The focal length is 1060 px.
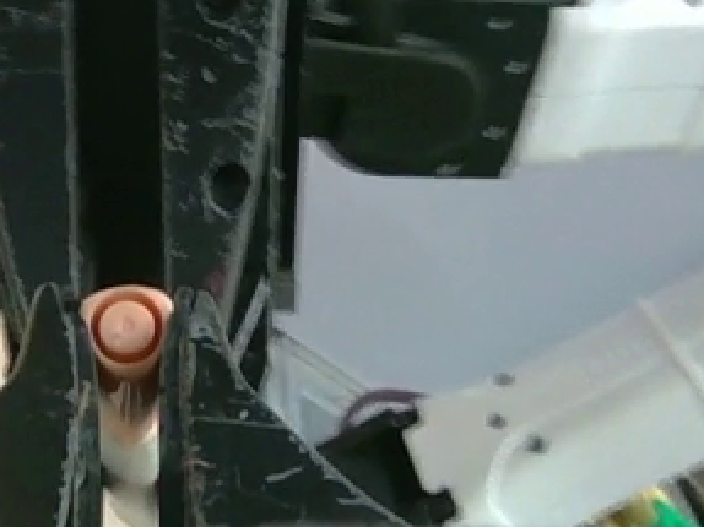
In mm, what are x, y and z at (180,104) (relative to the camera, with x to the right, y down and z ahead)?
(-30, -28, 184)

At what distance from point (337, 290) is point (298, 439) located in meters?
0.685

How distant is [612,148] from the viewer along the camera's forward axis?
13.23 inches

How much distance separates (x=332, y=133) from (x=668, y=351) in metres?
0.202

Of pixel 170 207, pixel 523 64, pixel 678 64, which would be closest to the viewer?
pixel 170 207

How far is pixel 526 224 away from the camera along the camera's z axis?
764mm

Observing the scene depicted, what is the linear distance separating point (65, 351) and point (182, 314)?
0.020m

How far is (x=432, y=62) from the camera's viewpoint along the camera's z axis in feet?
0.926

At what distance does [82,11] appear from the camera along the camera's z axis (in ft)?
0.614

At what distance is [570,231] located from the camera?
0.769 metres

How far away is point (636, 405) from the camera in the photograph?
0.432 metres

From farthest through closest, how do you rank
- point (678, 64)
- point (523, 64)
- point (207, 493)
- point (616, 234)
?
point (616, 234)
point (678, 64)
point (523, 64)
point (207, 493)

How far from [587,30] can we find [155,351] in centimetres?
21.8

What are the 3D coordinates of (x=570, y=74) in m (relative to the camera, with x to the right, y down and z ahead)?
(0.059, -0.053, 0.311)

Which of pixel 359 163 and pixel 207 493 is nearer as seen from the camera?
pixel 207 493

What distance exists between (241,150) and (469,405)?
0.291m

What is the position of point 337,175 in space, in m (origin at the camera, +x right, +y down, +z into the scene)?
(-0.013, -0.060, 0.731)

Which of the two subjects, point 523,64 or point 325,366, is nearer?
point 523,64

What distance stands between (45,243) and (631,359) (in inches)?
11.96

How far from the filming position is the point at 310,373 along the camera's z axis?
78.8 centimetres

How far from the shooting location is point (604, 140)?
332 millimetres

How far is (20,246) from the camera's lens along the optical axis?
0.183 metres

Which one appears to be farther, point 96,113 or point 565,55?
point 565,55
